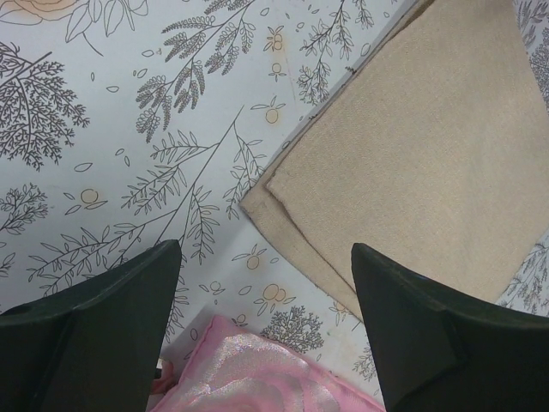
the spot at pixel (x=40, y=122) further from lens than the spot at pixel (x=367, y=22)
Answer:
No
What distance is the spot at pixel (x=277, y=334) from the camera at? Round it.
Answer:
About 22 cm
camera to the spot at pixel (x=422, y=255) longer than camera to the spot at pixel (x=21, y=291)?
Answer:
Yes
